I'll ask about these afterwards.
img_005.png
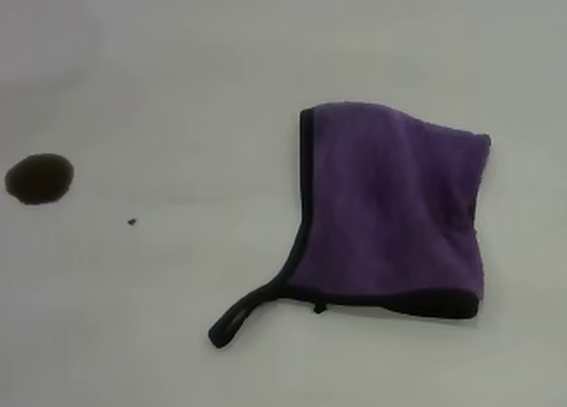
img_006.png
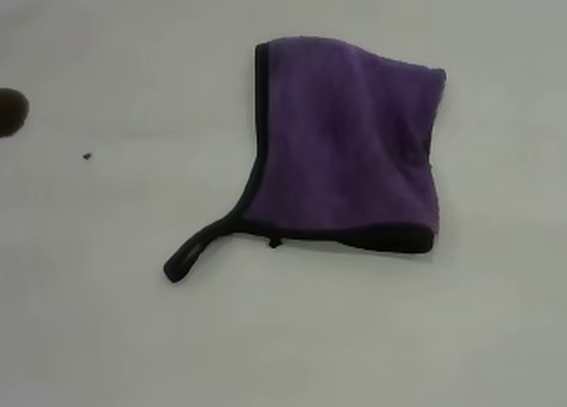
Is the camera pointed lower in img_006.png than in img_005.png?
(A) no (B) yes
(B)
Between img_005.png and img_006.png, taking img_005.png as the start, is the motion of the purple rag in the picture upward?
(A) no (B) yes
(B)
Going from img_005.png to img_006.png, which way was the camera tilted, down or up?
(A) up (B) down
(B)
